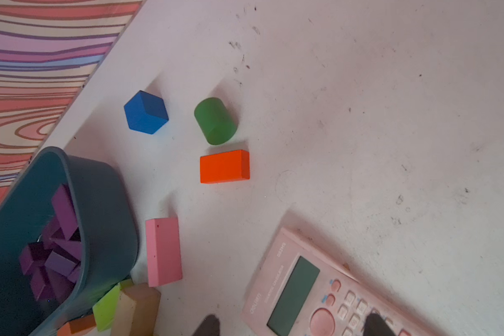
Q: Can you measure the blue block near (147, 115) to the pink bar near (164, 255) (cm)?
A: 13.9 centimeters
Q: how wide the blue block is (cm)?
A: 4.6 centimeters
Q: The blue block or the pink calculator: which one is farther away from the camera?
A: The blue block
Q: How far away does the pink bar near (164, 255) sit from the point where this was shot (cm)?
A: 28.0 centimeters
